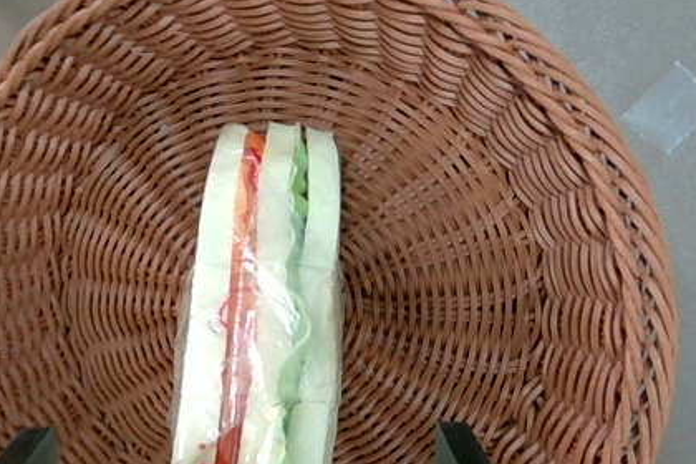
[request] For the fingers to point straight at the basket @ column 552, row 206, how much horizontal and vertical travel is needed, in centimetres?
[reply] Right by 11.1 cm, up by 3.6 cm
[request] How far is the sandwich beyond where the jaws currently end, along the gripper axis, in centimetres?
[reply] Approximately 3.9 cm
[request] How far must I push the gripper forward so the fingertips line up with the basket, in centimetres?
[reply] Approximately 8.4 cm
